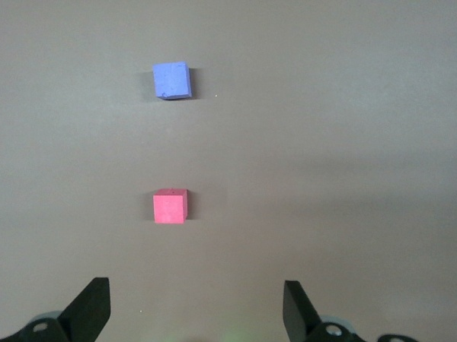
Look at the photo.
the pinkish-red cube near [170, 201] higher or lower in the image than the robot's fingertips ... Higher.
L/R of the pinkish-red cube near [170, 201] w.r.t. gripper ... Left.
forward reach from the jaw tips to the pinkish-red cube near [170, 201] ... 16.9 inches.
